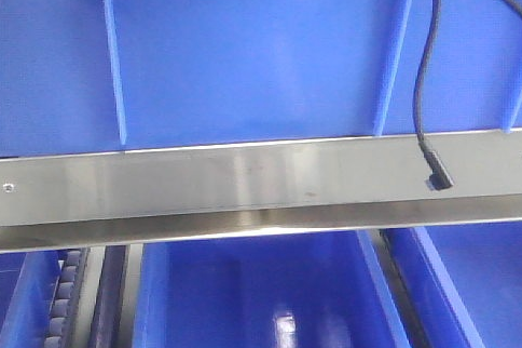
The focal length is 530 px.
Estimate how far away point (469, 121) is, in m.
0.413
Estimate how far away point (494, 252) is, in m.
1.006
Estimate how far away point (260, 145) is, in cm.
40.8
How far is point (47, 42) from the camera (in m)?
0.351
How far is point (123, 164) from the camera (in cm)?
40.6
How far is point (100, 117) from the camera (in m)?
0.385
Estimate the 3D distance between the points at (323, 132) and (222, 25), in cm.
11.9
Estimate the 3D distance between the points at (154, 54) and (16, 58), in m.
0.092
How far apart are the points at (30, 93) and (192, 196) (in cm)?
14.7
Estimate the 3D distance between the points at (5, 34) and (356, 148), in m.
0.265
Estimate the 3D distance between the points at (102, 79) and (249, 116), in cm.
10.8
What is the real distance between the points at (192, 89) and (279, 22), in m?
0.077
